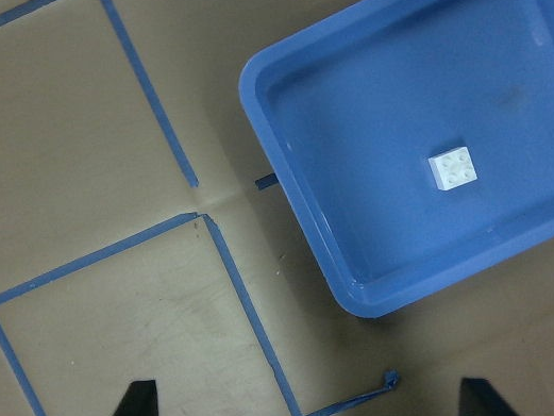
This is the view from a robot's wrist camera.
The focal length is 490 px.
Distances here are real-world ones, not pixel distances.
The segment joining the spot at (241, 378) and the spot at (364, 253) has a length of 0.177 m.
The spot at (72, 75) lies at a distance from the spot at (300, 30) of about 0.221 m.
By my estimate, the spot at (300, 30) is 0.469 m from the camera.
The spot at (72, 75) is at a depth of 0.470 m.
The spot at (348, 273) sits 0.488 m from the camera.
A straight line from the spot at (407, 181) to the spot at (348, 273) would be 0.108 m long.
